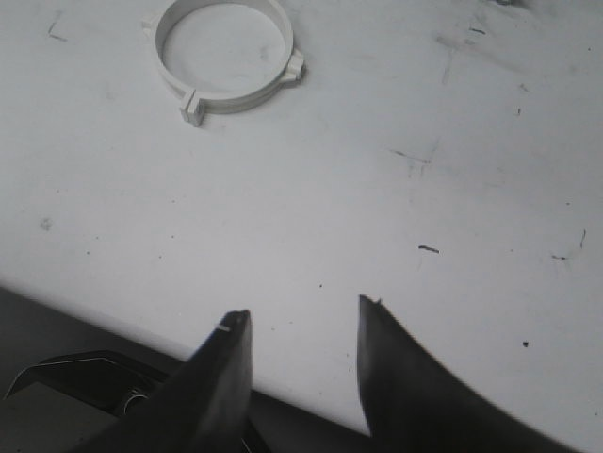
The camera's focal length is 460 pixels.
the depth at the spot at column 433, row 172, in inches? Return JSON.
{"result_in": 14.8}

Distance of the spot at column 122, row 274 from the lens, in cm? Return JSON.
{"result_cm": 34.1}

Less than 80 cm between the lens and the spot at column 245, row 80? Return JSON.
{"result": true}

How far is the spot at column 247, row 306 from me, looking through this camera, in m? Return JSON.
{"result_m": 0.336}

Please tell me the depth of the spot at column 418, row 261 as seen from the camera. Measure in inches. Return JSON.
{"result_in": 13.8}

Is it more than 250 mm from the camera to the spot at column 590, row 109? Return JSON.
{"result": true}

